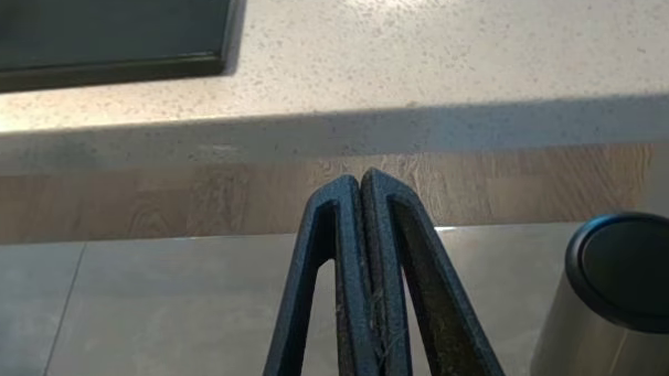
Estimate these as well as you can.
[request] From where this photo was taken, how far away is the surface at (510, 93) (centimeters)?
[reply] The surface at (510, 93) sits about 41.7 cm away.
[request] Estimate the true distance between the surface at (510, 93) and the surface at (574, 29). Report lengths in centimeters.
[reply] Just about 7.5 cm.
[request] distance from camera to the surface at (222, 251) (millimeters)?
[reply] It's roughly 1393 mm from the lens.
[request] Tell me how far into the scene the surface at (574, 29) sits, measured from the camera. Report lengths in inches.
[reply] Estimated at 17.9 in.
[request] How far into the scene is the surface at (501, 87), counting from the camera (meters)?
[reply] 0.421 m, roughly.
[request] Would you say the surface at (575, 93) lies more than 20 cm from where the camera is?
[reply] yes
